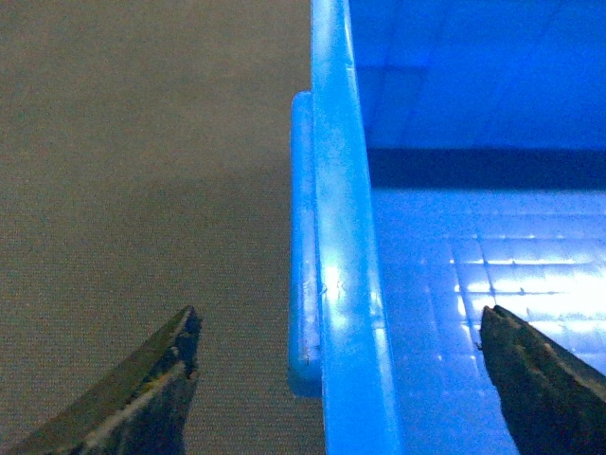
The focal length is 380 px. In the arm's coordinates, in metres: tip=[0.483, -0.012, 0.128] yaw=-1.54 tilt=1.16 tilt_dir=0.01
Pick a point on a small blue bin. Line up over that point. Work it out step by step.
Small blue bin: pixel (449, 146)
Spot straight below the gripper: (345, 323)
Error right in the image ≈ 0.113 m
Error up in the image ≈ 0.207 m
Image right, in the arm's axes = (cos(yaw), sin(yaw)) = (cos(-1.54), sin(-1.54)) = (0.031, -1.000)
Image up, in the arm's axes = (-sin(yaw), cos(yaw)) = (1.000, 0.031)
Move = error right * image right + error up * image up = 0.113 * (0.031, -1.000) + 0.207 * (1.000, 0.031) = (0.211, -0.107) m
Target = tip + move = (0.483, -0.012) + (0.211, -0.107) = (0.694, -0.119) m
Distance to move = sqrt(0.211^2 + (-0.107)^2) = 0.237 m
Lined up before moving (within 0.02 m)? 0.237 >= 0.02, so no
